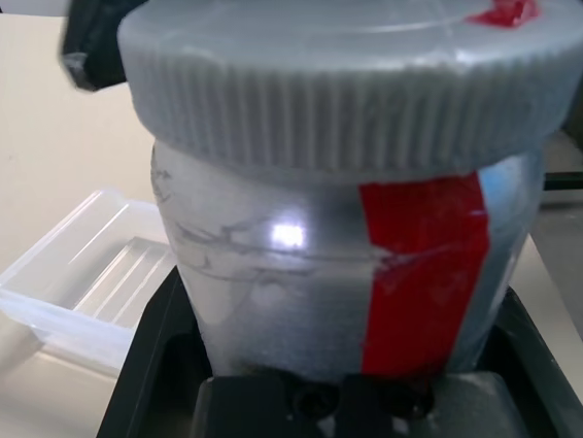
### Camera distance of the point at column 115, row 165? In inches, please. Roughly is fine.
It's about 14in away.

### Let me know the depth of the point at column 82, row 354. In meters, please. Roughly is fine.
That's 0.21m.

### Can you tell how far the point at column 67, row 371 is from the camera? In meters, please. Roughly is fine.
0.20m or so.

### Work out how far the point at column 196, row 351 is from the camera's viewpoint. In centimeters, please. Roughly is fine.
It's about 8cm away.

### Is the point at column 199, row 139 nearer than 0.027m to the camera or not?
no

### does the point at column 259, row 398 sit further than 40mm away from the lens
yes

